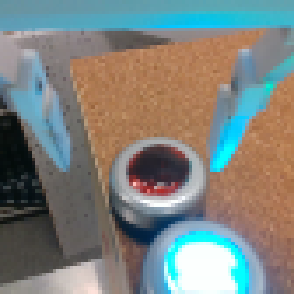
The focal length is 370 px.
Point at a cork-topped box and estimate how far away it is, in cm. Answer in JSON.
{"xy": [166, 89], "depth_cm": 36.2}
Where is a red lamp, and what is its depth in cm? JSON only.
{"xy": [155, 173], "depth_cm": 23.4}
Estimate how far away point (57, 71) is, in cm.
101.4
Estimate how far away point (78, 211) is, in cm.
139.5
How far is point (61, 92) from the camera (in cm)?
105.6
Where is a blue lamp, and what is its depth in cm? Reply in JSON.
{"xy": [208, 260], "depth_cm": 19.0}
